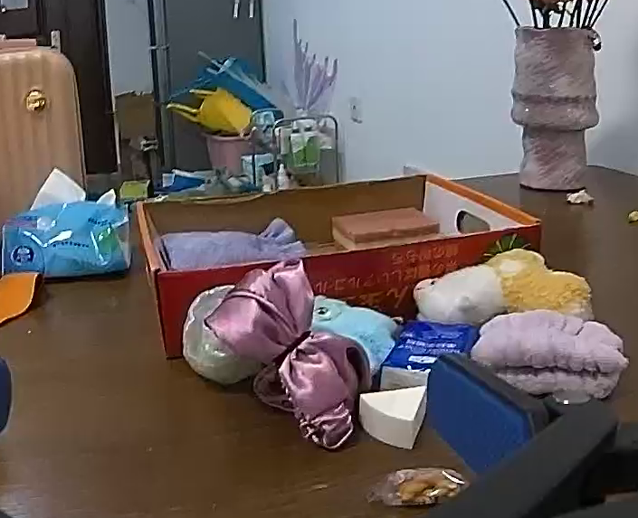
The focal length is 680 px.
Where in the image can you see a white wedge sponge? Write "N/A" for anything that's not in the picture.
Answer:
(393, 414)
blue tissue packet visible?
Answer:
Yep
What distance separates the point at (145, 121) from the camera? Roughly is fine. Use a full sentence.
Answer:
The camera sees the point at (145, 121) at a depth of 450cm.
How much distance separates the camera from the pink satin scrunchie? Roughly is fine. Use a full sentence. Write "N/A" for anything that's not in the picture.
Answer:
The range from the camera to the pink satin scrunchie is 40cm.
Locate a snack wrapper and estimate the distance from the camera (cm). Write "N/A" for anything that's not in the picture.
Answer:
(415, 486), 33cm
